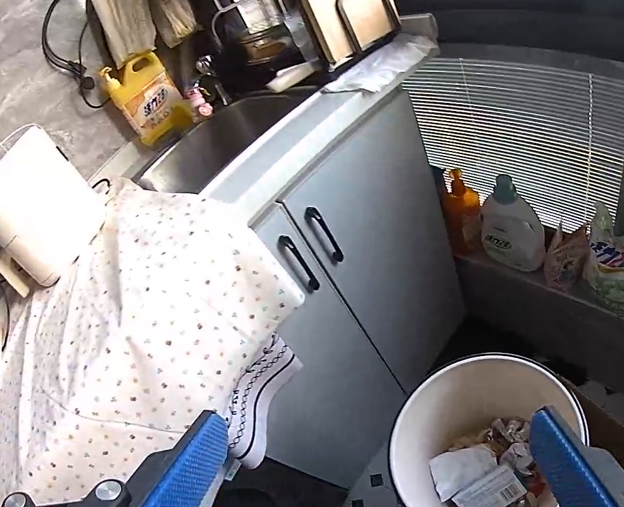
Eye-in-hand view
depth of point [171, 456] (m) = 0.08
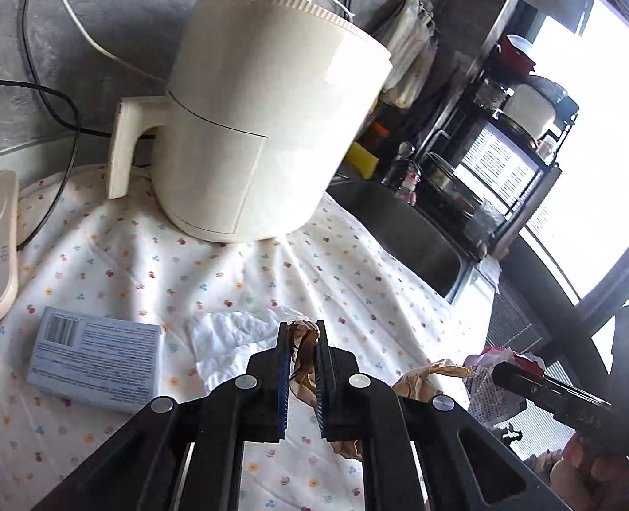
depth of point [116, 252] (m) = 0.21
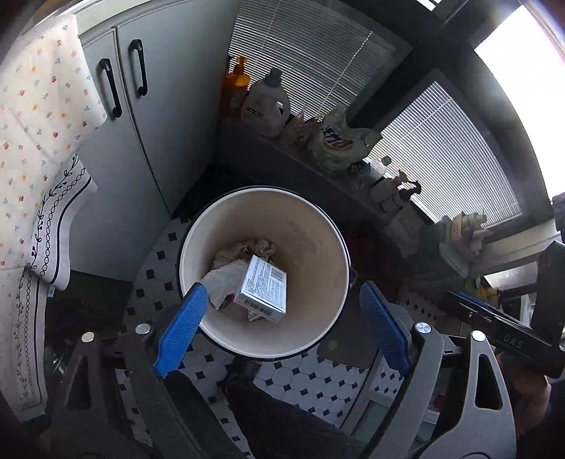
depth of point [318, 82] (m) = 0.57
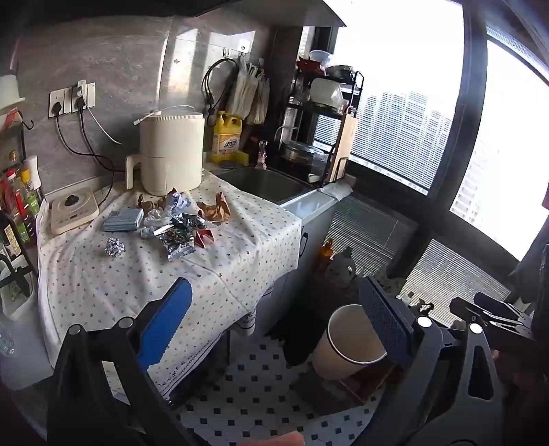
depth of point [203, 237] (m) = 0.49
